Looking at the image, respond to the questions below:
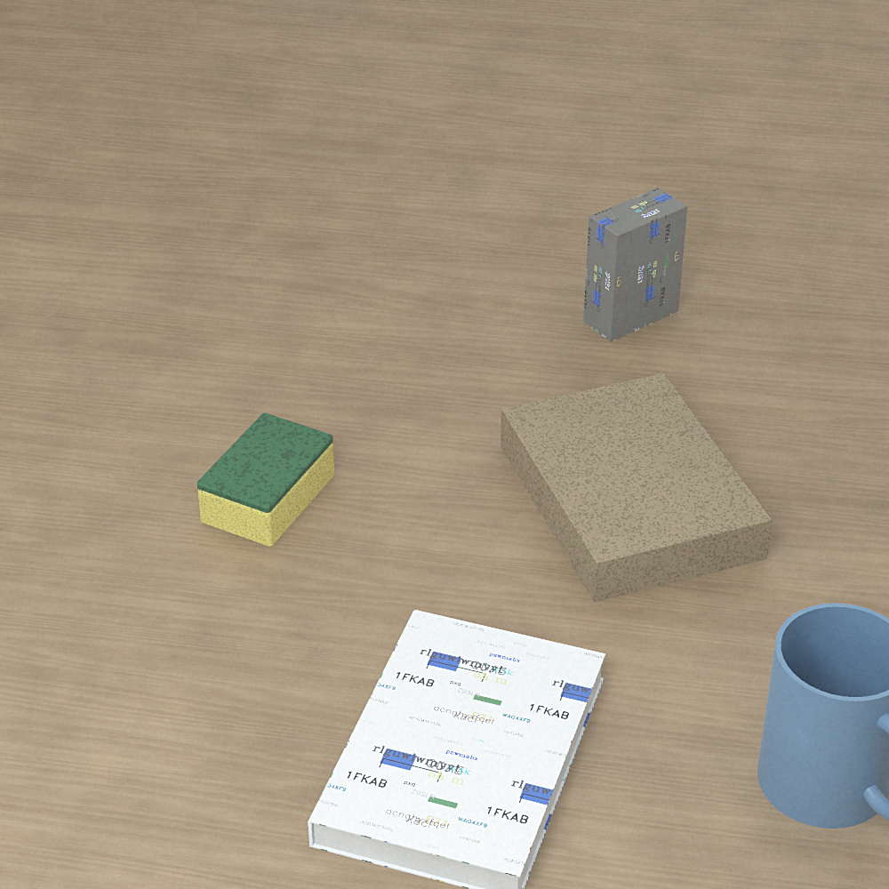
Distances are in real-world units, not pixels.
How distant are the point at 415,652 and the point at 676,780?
174 mm

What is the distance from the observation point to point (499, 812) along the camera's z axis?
1137 mm

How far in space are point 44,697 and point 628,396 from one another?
1.474ft

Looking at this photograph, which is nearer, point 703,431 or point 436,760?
point 436,760

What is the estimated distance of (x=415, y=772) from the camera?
1.160m

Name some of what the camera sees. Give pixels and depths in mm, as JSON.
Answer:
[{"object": "sponge", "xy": [266, 478], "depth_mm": 1341}]

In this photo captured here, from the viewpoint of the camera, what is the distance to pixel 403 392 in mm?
1473

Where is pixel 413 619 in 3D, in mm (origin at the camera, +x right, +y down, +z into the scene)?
(-19, 107, 1258)

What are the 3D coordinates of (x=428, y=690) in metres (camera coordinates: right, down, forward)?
(-0.009, 0.146, 1.211)

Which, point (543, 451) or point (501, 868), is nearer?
point (501, 868)

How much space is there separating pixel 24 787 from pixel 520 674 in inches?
11.69

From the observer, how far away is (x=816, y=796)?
1.143m

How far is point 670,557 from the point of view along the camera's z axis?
1.300 m

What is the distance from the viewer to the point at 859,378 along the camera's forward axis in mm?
1487

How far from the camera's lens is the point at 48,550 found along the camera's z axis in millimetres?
1340

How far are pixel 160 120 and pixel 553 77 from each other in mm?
353

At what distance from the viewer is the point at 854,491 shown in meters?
1.387
